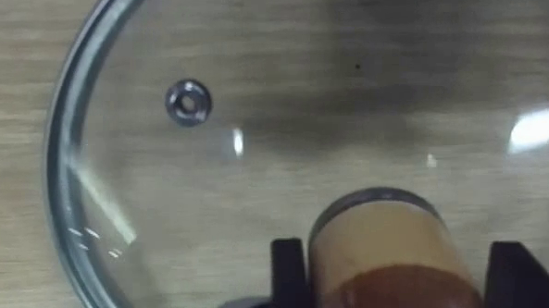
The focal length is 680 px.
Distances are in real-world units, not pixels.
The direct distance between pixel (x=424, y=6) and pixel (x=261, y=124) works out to six centimetres.
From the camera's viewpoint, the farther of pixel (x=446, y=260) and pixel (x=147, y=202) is pixel (x=147, y=202).
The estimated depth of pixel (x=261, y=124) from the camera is twenty-two centimetres.
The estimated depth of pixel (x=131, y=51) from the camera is twenty-two centimetres.
